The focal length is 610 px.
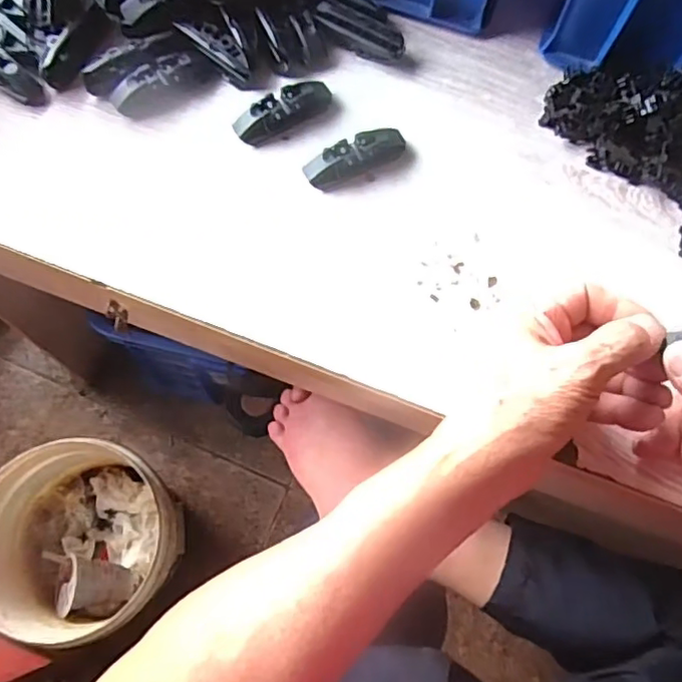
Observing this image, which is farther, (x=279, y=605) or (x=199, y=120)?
(x=199, y=120)

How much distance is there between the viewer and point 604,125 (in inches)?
16.13

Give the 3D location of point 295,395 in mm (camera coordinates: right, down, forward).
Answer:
(-45, 54, 598)

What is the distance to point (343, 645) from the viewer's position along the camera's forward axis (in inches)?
11.63

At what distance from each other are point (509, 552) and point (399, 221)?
0.307 m

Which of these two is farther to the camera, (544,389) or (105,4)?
(105,4)

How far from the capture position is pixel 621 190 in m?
0.422

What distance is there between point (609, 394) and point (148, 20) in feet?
1.255

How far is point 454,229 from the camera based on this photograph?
405mm

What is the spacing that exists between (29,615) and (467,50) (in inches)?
35.75

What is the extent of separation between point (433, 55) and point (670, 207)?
20.2cm

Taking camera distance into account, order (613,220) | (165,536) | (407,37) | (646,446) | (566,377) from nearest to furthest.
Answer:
(566,377)
(646,446)
(613,220)
(407,37)
(165,536)

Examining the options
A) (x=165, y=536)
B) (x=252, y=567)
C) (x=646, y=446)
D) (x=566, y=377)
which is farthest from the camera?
(x=165, y=536)

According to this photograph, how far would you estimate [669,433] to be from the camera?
332mm

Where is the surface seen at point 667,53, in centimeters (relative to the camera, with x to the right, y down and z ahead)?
(21.9, -19.3, 40.8)

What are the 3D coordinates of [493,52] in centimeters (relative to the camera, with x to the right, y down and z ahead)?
(11.5, -21.7, 45.5)

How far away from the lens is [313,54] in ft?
1.421

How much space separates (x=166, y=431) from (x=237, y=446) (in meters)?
0.133

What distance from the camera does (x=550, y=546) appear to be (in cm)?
51.9

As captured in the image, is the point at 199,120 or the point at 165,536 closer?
the point at 199,120

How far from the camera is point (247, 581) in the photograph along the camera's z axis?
11.90 inches

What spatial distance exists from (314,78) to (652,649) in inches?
20.29

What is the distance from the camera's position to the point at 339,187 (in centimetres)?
40.7
